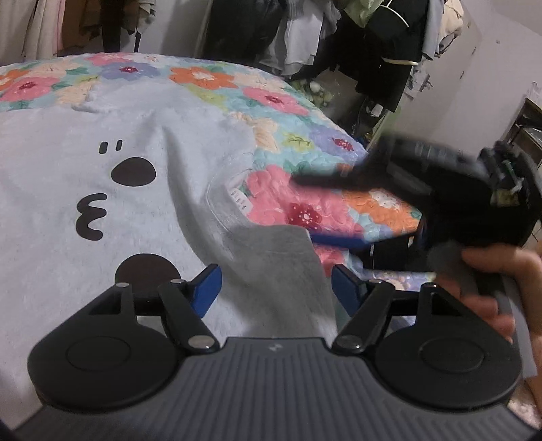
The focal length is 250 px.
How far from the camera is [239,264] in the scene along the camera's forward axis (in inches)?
7.42

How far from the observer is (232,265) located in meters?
0.19

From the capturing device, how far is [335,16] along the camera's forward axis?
92.0 cm

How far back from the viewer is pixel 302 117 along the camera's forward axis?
0.52 meters

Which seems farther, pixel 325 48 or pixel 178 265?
pixel 325 48

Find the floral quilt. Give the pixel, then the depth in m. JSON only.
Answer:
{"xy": [271, 98], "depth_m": 0.549}

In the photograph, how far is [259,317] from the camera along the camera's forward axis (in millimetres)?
168

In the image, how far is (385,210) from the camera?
0.35m

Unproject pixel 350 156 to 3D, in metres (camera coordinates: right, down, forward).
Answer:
(0.142, -0.100, 0.448)

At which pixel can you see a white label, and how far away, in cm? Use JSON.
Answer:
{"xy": [237, 197], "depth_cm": 25.7}

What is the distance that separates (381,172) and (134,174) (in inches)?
8.82

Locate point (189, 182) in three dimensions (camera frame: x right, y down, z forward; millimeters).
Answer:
(-85, -29, 247)

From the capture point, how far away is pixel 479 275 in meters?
0.12

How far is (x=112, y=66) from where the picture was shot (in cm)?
44.2

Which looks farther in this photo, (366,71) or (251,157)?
(366,71)

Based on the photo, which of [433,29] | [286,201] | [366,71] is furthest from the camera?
[366,71]

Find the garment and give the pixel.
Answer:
[278,265]

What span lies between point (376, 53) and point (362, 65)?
12.8 cm

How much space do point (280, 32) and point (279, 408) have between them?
1.27 metres

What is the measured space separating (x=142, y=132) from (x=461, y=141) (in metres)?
2.83
